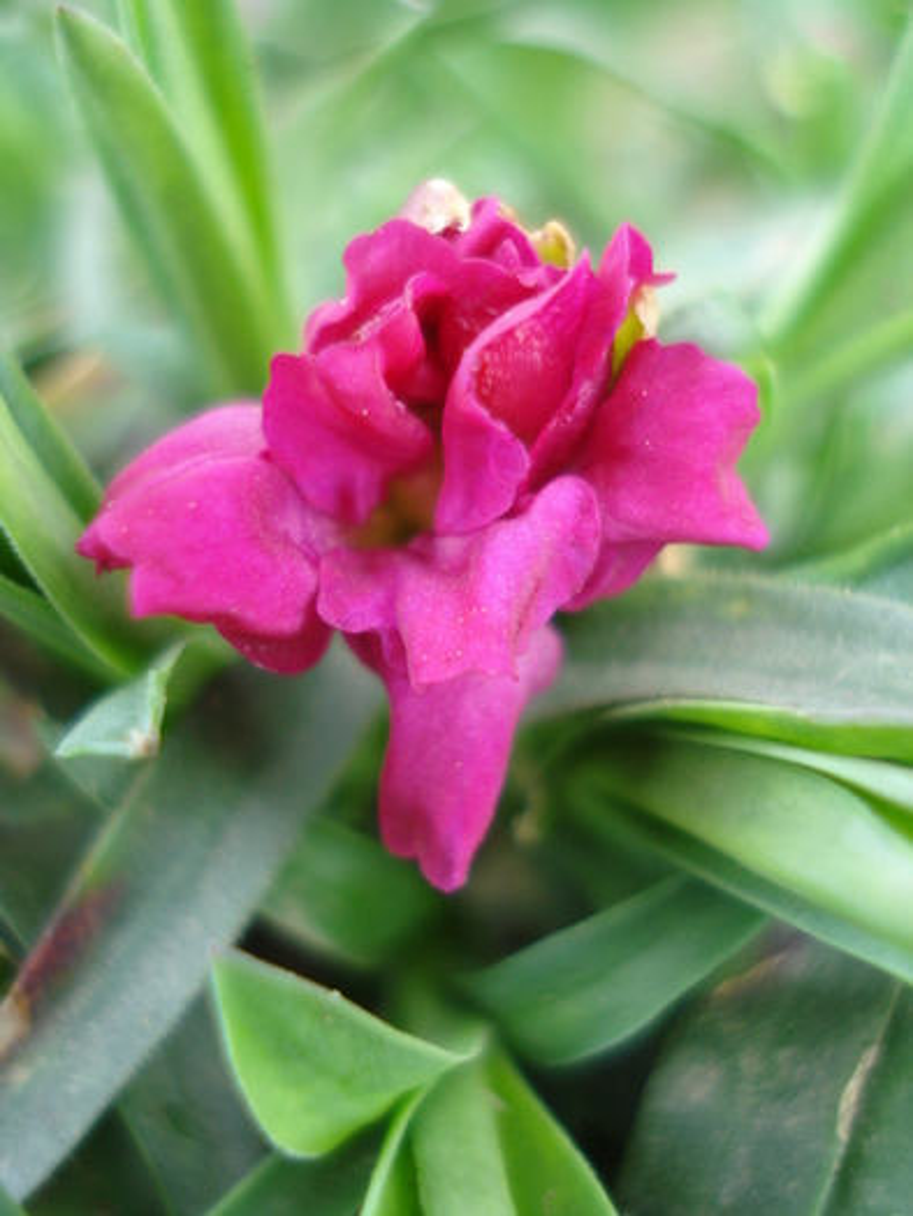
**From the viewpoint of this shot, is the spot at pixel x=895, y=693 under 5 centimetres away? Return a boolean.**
false

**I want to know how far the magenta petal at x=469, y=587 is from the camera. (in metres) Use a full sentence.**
The distance from the camera to the magenta petal at x=469, y=587 is 0.096 metres.

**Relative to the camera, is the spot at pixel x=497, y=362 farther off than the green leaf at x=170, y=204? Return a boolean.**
false

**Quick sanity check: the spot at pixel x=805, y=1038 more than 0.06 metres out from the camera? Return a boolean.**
true

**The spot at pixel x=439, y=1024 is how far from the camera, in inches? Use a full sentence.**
The spot at pixel x=439, y=1024 is at a depth of 4.6 inches.

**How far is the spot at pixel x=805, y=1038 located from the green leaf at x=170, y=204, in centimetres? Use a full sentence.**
distance from the spot at pixel x=805, y=1038 to the green leaf at x=170, y=204 is roughly 7.1 centimetres

